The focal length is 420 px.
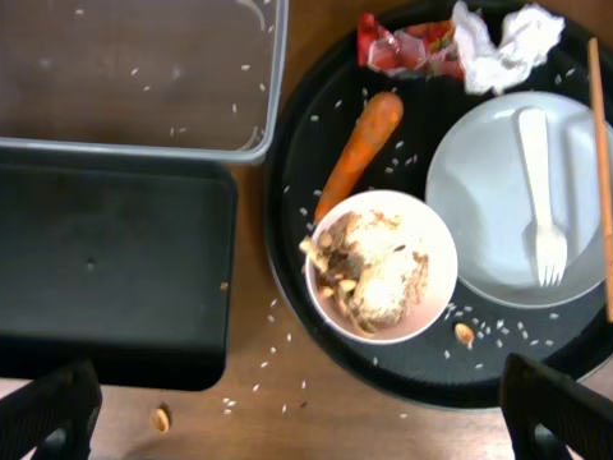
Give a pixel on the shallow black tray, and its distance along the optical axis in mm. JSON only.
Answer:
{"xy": [86, 267], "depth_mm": 375}

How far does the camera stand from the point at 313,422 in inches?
14.83

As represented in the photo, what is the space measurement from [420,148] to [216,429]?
0.32m

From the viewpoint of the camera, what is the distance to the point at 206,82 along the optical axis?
0.38 meters

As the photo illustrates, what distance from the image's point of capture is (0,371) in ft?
1.19

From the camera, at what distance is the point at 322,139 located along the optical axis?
1.236ft

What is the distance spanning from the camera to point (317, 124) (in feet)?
1.24

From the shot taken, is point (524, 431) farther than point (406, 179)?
No

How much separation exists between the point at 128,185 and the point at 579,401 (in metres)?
0.38

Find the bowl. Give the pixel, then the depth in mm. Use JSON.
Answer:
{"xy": [379, 261], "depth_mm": 352}

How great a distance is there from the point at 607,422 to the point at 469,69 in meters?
0.35

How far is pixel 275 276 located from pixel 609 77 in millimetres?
351

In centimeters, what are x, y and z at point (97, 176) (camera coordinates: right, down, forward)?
(-19.0, -4.8, 37.5)

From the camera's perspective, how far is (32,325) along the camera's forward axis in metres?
0.37

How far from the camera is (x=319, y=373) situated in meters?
0.38

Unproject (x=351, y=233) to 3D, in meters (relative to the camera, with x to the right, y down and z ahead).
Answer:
(0.038, 0.003, 0.354)

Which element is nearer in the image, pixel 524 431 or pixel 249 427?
pixel 524 431

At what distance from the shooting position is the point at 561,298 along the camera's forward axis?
372 mm
